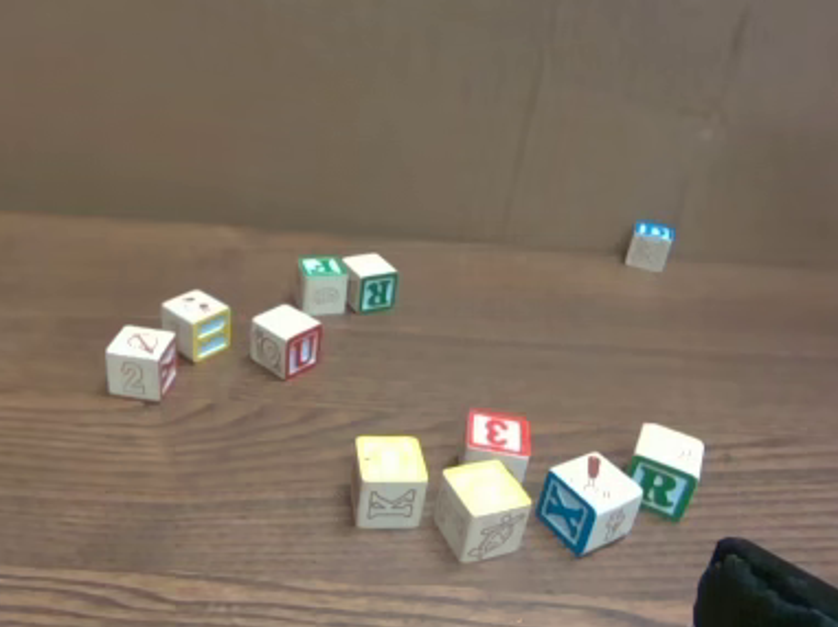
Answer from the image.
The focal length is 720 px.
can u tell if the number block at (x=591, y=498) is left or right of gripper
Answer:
Right.
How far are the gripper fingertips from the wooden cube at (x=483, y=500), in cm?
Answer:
22.7 centimetres.
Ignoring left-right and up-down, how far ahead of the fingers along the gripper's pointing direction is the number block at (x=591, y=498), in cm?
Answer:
17.7 centimetres.
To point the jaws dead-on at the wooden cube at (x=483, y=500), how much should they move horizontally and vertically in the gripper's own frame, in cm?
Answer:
Right 7.1 centimetres, then down 13.0 centimetres.
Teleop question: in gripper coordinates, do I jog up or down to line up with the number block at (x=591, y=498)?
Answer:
Down.
